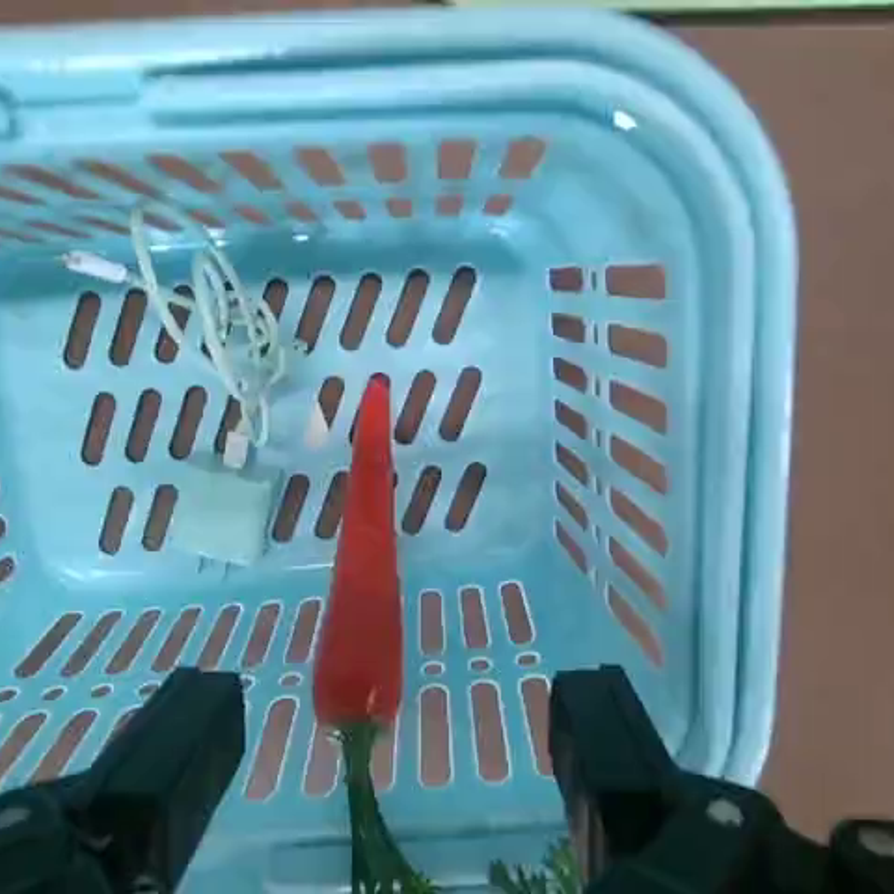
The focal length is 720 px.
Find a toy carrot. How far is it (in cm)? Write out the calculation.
Pixel: (362, 578)
Edge pixels: (318, 641), (402, 634)
Span in the image = √((402 - 318)² + (641 - 634)²) = 84 px
Physical span ≈ 3.0 cm
Distance = focal length · physical span / span in the image = 720 · 3.0 / 84 = 25.7 cm
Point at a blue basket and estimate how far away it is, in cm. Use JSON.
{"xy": [742, 373], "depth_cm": 17.4}
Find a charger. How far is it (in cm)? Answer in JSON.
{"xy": [226, 520], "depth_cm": 33.7}
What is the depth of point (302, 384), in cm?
34.6
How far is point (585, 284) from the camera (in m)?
0.27
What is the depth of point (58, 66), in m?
0.15
